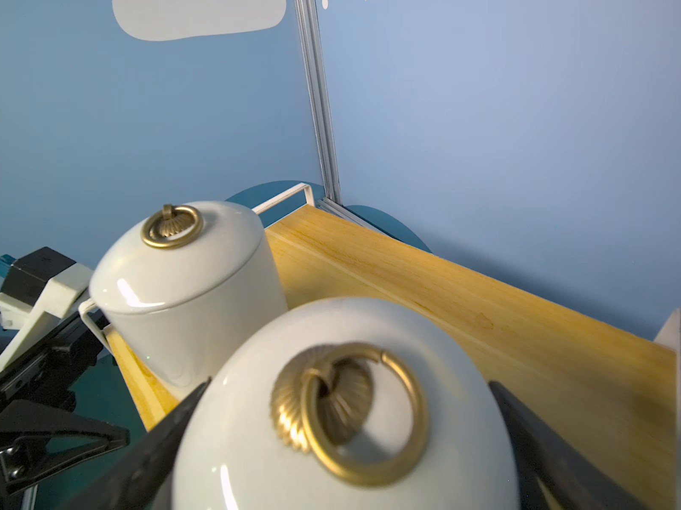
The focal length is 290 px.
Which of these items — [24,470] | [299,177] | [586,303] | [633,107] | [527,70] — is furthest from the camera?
[299,177]

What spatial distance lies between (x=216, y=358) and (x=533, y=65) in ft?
1.439

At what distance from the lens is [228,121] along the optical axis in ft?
2.001

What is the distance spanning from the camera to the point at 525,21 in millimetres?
317

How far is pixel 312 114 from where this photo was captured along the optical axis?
2.301 ft

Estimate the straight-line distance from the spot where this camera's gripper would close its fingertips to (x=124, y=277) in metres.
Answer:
0.097

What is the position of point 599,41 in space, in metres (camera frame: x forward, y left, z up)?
(0.285, -0.269, 0.207)

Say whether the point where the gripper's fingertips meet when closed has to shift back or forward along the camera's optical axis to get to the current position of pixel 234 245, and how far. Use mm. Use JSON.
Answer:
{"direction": "forward", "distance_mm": 26}

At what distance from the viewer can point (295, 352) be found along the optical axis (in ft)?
0.242

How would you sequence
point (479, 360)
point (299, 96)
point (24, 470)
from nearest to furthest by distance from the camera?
point (479, 360) < point (24, 470) < point (299, 96)

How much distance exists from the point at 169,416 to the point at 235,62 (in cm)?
65.6

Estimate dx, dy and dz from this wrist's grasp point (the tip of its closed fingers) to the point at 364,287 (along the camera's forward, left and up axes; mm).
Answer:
(119, -17, 23)

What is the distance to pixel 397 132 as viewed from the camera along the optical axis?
55.3 cm

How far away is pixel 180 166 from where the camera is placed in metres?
0.597

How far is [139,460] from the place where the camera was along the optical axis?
0.219ft

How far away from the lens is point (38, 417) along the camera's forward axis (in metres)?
0.202

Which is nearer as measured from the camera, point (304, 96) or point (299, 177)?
point (304, 96)

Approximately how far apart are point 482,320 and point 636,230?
29.4 centimetres

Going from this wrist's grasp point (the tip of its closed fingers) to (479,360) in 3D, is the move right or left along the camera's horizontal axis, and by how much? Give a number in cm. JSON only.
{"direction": "right", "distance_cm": 8.1}

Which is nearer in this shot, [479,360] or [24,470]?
[479,360]

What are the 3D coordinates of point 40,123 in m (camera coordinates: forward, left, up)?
(0.449, 0.481, 0.196)

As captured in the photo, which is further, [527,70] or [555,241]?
[555,241]

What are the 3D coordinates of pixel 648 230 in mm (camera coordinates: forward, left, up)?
(320, -347, 26)

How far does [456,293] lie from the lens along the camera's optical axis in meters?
0.204

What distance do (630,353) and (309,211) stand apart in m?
0.251

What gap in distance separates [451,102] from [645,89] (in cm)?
21.8

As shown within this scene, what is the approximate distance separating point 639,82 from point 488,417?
39.1 cm
